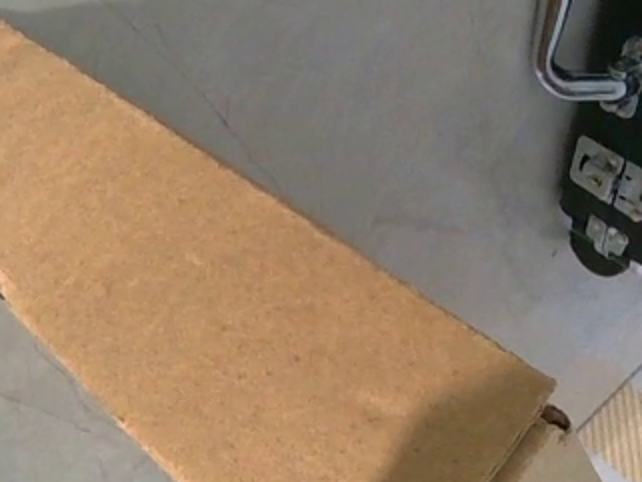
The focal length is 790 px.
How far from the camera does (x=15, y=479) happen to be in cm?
24.7

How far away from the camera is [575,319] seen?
1.746ft

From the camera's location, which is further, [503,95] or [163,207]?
[503,95]

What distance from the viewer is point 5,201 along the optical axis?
0.141m

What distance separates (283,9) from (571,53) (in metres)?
0.154

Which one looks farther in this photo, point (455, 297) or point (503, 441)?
point (455, 297)

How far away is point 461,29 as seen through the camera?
270mm

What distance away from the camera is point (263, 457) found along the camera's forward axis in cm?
10.4

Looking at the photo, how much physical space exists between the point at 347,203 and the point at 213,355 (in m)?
0.175

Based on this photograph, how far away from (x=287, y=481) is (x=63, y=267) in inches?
2.13

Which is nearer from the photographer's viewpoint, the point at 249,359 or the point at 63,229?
the point at 249,359

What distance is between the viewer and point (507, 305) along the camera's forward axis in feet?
1.422

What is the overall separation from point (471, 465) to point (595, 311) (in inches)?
19.28

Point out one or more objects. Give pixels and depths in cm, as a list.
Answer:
- box [231,329]: 11.4 cm

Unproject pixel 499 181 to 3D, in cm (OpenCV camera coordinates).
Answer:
(7.9, -2.6, 34.7)

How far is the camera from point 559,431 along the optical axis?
0.341ft

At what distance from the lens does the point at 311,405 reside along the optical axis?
0.344ft

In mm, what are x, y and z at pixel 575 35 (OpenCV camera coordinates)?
(102, -82, 317)
